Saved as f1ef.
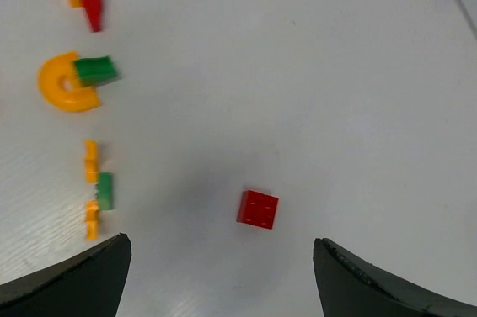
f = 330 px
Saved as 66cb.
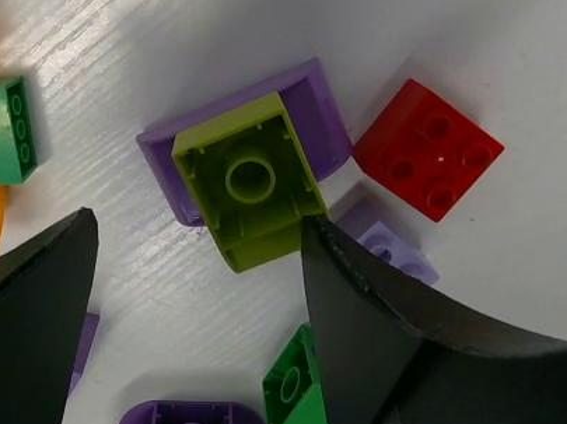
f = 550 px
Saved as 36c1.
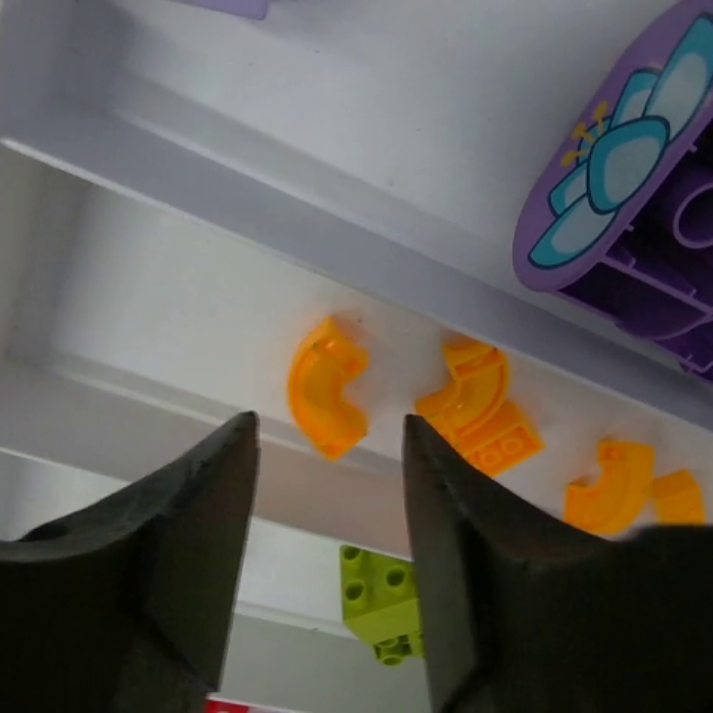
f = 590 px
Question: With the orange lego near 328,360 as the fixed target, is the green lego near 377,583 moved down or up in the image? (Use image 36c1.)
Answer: Up.

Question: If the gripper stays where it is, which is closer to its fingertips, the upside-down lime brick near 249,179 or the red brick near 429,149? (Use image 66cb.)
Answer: The upside-down lime brick.

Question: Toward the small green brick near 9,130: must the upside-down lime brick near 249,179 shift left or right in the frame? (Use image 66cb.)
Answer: Left.

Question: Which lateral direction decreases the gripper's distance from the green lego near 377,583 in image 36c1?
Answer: Right.

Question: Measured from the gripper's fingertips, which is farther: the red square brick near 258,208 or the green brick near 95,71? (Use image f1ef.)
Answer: The green brick.

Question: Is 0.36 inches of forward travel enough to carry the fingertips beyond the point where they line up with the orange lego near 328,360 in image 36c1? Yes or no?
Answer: No.

